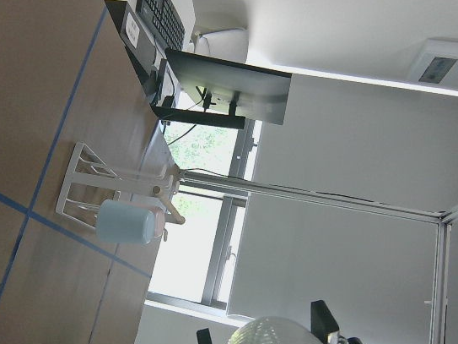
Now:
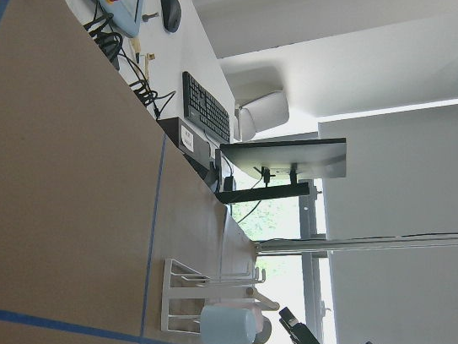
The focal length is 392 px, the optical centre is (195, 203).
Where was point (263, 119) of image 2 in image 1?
[221, 54]
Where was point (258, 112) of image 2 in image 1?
[217, 46]
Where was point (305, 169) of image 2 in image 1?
[246, 102]
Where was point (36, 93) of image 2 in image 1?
out of view
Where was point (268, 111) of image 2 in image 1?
[227, 47]
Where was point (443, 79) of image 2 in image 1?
[395, 64]
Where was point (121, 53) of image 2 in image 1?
out of view
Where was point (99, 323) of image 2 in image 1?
out of view
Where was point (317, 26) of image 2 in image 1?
out of view
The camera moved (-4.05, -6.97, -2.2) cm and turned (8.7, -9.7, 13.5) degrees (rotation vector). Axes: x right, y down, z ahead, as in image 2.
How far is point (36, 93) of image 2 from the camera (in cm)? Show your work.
In image 1: out of view, so can't triangulate
Depth ≈ 46.9 cm
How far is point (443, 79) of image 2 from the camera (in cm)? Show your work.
In image 1: (395, 64)
Lens distortion: small
With the camera's turn undone = (395, 64) rotated by (-8.7, 9.7, -13.5) degrees = (439, 66)
Shift in y = 66 − 79 = -13 px
Pixels from centre = 66 − 203 = -137 px
Depth = (focal length × move down − pixels from centre × move ahead) ÷ shift = (392 × (-6.97) − (-137) × (-2.2)) ÷ (-13) = (-2732.24 − 301.4) ÷ (-13) = -3033.64 ÷ (-13) = 233.4 cm
